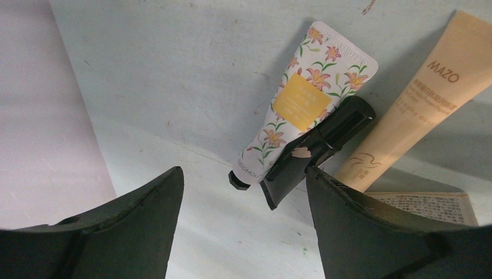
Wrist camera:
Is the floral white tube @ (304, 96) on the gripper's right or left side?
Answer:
right
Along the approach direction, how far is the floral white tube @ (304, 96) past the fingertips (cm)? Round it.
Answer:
2 centimeters
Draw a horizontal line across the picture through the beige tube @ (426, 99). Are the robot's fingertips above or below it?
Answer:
below
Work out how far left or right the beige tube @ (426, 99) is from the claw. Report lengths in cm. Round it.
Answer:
8 centimeters right
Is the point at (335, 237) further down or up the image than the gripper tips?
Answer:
down
